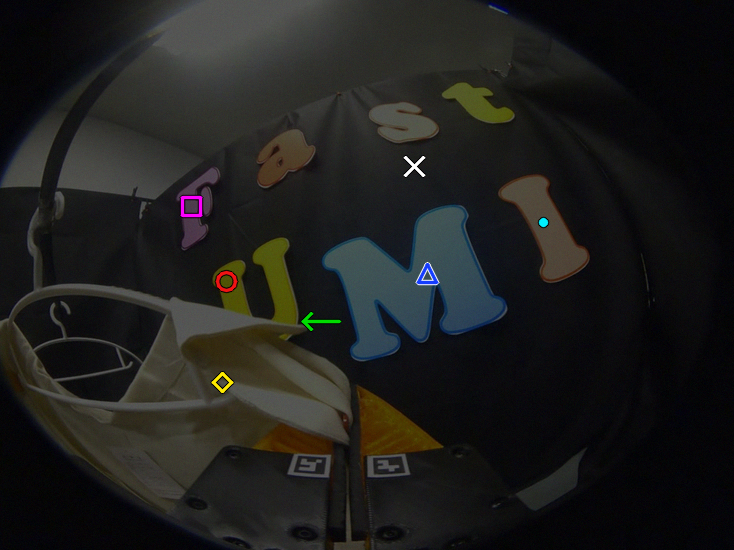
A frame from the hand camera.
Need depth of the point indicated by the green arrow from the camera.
566 mm
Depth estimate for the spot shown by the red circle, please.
648 mm
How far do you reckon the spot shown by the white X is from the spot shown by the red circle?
648 mm
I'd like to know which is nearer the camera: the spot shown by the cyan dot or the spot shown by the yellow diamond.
The spot shown by the yellow diamond
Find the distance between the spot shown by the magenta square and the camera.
726 mm
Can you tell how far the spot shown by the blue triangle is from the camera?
510 mm
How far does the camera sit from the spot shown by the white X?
557 mm
